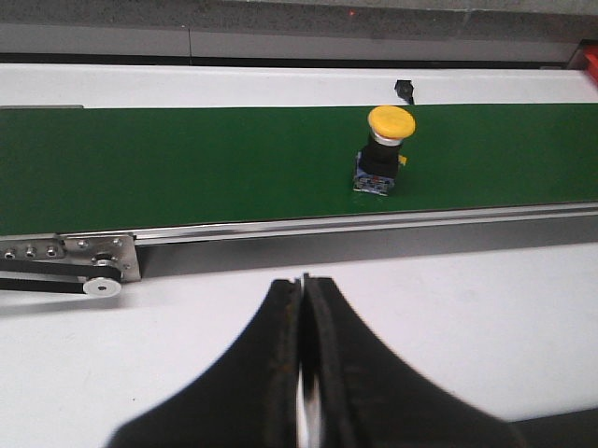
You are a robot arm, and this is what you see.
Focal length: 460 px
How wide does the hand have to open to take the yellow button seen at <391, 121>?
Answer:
about 3.8 centimetres
